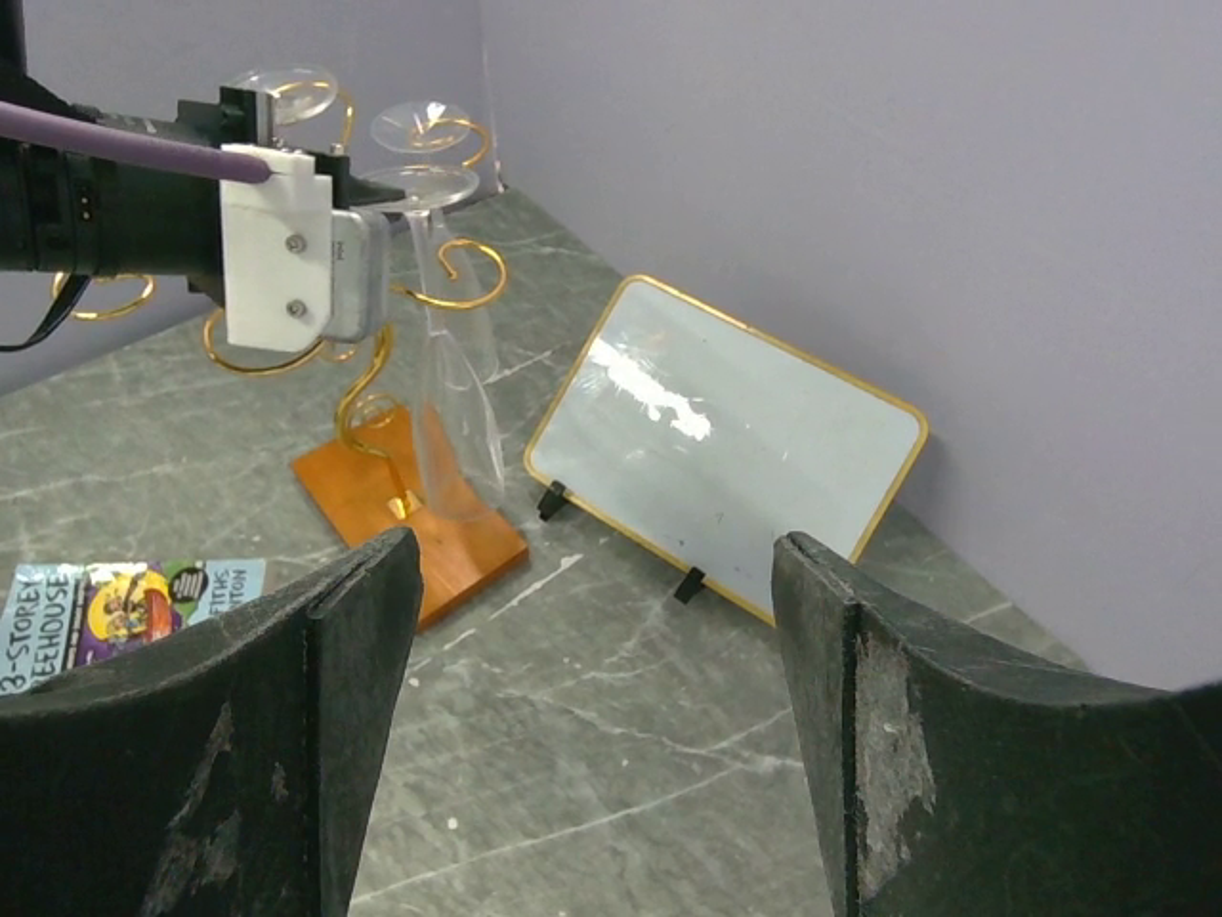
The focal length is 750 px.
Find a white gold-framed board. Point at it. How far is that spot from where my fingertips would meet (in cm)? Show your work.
Where the fingertips would meet: pixel (609, 538), depth ≈ 14.9 cm
White gold-framed board: pixel (726, 449), depth ≈ 64.4 cm
Forward = object depth − fingertip depth = 64.4 − 14.9 = 49.5 cm
Right of the fingertips ≈ 9.0 cm
Down from the fingertips ≈ -2.0 cm
Straight-line distance = √(forward² + right² + down²) = √(49.5² + 9.0² + (-2.0)²) = 50.4 cm
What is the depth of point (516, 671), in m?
0.603
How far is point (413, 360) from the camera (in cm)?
80.6
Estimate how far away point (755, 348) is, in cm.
64.8
